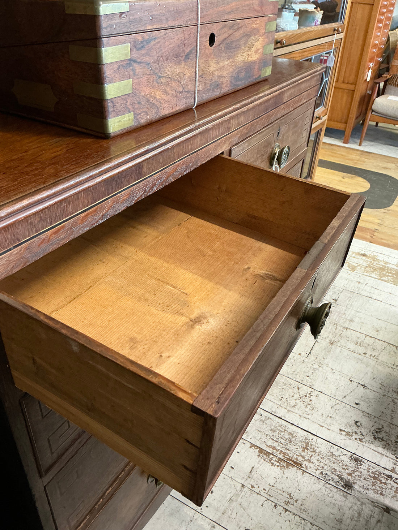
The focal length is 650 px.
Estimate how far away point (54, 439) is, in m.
0.900
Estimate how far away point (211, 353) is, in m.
0.758
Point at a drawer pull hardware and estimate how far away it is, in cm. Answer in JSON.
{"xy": [314, 317], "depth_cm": 78.7}
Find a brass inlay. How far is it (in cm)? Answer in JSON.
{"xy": [100, 53], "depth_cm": 75.0}
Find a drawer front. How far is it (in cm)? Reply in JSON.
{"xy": [266, 355], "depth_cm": 68.7}
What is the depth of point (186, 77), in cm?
91.0
